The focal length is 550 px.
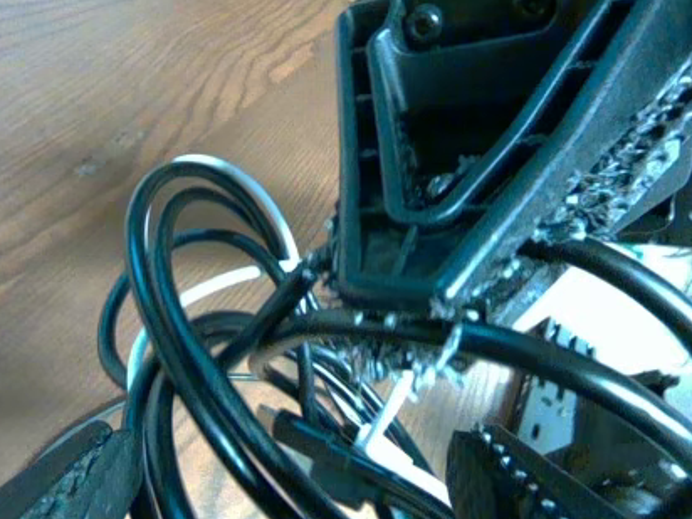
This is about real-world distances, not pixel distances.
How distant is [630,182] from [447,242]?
0.126ft

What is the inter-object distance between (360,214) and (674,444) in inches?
2.08

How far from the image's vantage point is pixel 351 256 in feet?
0.26

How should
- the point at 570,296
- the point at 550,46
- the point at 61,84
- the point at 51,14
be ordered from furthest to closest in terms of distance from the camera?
1. the point at 570,296
2. the point at 51,14
3. the point at 61,84
4. the point at 550,46

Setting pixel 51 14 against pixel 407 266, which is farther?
pixel 51 14

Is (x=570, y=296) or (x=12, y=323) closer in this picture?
(x=12, y=323)

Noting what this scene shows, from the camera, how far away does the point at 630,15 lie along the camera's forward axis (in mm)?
90

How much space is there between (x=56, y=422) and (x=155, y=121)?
30.5 centimetres

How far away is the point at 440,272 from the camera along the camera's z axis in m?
0.07

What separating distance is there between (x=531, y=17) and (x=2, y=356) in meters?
0.38

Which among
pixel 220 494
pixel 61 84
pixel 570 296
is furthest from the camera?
pixel 570 296

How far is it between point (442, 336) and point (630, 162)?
48 mm

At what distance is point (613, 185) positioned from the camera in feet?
0.29

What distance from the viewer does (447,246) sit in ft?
0.24

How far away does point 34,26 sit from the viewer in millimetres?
529

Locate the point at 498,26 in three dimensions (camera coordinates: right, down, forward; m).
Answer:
(0.030, -0.046, 0.110)

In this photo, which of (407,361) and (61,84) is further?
(61,84)

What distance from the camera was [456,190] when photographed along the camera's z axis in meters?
0.08

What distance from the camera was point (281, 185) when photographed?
1.800 feet

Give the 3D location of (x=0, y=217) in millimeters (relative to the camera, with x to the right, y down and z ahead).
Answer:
(-269, -33, 401)

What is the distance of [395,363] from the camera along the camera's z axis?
7.7cm

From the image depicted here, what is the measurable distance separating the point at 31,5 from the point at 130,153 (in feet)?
0.72

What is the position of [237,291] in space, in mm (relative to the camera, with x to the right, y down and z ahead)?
(-92, 27, 457)
